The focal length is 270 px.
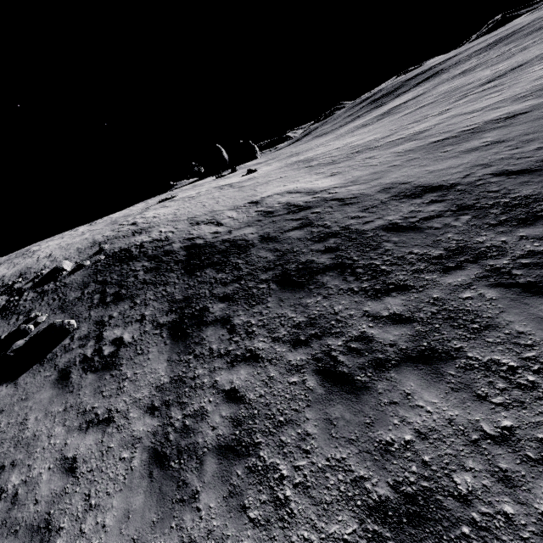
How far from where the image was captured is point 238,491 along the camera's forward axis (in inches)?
181

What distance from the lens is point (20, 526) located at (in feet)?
18.0

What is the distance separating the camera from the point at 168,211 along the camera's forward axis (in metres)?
24.2

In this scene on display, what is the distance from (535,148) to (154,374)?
1488cm

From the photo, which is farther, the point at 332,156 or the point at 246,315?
the point at 332,156

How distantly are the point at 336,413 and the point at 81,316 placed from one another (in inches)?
491

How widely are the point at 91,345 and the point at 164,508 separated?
24.3 ft

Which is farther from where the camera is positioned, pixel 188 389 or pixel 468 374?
pixel 188 389

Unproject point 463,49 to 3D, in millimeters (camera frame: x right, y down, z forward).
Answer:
(48308, -55773, 68250)

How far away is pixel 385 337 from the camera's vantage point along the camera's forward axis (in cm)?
584

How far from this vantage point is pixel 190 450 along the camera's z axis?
557 cm

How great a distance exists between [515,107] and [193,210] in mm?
21024

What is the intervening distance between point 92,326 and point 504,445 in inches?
519

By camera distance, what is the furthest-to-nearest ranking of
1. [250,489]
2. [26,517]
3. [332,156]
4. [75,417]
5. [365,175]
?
[332,156], [365,175], [75,417], [26,517], [250,489]

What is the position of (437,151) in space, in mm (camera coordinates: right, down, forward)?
(8472, -6132, 13867)

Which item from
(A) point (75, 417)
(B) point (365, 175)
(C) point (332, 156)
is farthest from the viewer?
(C) point (332, 156)

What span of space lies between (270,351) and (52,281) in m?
17.4

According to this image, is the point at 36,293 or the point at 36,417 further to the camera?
the point at 36,293

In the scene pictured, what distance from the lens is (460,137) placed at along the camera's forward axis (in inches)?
555

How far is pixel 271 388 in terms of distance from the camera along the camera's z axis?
600cm

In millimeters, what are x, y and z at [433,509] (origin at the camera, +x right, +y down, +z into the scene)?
(2050, 3018, 3443)

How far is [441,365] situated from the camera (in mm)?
4859

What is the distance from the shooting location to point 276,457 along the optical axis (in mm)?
4781
